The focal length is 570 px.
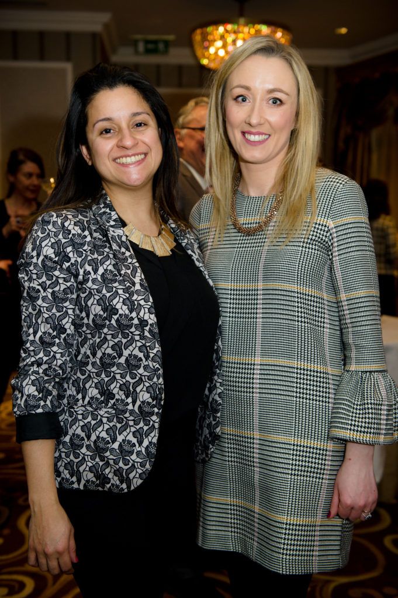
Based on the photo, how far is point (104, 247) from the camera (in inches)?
49.4

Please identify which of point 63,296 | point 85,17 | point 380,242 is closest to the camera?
point 63,296

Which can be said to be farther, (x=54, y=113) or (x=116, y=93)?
(x=54, y=113)

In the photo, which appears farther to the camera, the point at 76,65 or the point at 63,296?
the point at 76,65

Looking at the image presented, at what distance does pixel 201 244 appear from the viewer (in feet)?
5.24

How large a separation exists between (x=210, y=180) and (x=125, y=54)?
6169mm

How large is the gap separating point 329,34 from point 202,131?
4101mm

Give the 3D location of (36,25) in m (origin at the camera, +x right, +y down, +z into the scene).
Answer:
(-1.73, -2.91, 6.09)

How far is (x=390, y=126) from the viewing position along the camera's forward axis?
22.3ft

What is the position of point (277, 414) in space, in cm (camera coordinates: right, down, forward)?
(18, 27, 132)

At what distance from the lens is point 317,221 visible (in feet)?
4.27

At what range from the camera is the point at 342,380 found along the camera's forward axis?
1.30 meters

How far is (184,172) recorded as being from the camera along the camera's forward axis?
2867 mm

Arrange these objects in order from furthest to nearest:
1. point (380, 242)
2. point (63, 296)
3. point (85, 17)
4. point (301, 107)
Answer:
1. point (85, 17)
2. point (380, 242)
3. point (301, 107)
4. point (63, 296)

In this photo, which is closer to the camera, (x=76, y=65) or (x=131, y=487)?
(x=131, y=487)

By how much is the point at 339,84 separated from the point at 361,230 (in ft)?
21.8

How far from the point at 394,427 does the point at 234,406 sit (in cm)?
37

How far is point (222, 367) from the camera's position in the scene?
4.65 ft

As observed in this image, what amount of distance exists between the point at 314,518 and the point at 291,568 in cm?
12

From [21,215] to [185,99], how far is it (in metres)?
4.22

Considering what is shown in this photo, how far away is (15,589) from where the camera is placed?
2.21m

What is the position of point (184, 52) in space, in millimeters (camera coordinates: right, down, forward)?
(-174, -3053, 7098)

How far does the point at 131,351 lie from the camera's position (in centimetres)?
121
